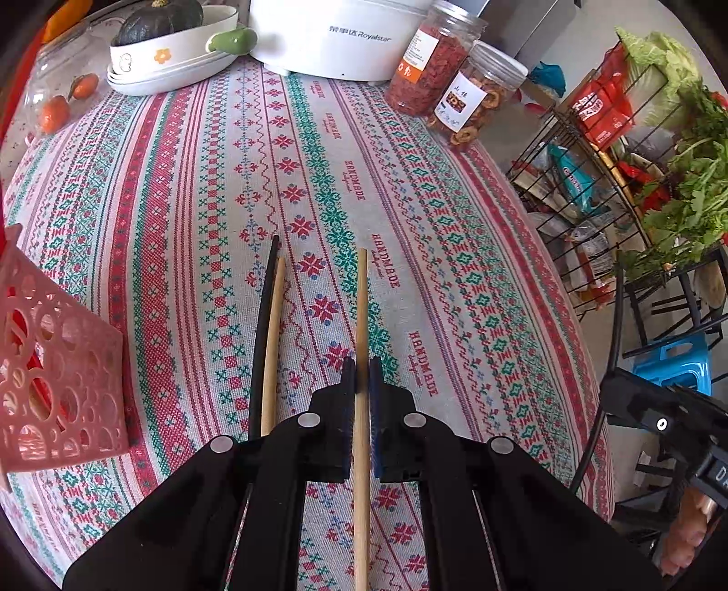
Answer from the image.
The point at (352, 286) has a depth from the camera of 16.8 cm.
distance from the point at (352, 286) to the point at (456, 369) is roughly 8.4 cm
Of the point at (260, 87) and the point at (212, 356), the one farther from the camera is the point at (260, 87).
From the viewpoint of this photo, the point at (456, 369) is 16.8 cm away.
